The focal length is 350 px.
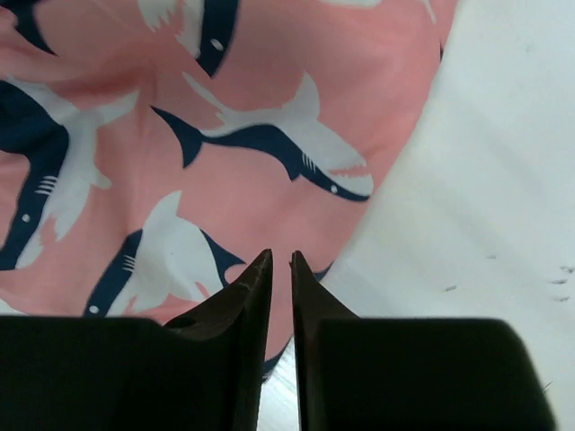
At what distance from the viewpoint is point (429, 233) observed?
0.783 ft

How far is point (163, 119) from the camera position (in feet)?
0.65

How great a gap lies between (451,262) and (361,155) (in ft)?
0.34

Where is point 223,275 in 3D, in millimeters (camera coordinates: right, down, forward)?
(-47, 40, 228)

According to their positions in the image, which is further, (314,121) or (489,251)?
(489,251)

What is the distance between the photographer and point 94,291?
0.701 ft

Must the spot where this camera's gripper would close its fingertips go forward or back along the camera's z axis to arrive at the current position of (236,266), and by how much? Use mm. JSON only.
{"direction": "forward", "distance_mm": 72}

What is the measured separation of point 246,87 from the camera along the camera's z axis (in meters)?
0.20

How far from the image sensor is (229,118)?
0.660ft

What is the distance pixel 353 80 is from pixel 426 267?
0.441 feet

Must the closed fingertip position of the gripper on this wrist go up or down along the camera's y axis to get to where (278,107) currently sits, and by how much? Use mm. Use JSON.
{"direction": "up", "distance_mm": 79}

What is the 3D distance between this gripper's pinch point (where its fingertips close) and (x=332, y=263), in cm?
9.4

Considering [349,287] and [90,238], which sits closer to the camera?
[90,238]

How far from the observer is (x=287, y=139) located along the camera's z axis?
0.20 m

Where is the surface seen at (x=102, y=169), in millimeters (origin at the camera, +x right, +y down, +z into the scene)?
(-107, -24, 195)

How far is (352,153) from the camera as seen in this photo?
0.21m

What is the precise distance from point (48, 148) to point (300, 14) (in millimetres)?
152

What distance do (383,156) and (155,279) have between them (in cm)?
16.0

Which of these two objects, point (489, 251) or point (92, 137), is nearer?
point (92, 137)

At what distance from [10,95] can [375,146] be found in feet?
0.64

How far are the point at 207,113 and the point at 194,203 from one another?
2.07 inches

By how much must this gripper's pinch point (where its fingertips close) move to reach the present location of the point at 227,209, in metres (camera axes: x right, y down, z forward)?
(-0.035, -0.021, 0.062)

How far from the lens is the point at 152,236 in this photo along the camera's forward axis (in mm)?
207

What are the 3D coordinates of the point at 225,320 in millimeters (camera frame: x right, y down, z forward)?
(-16, 24, 78)

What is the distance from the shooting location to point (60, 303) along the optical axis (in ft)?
0.72
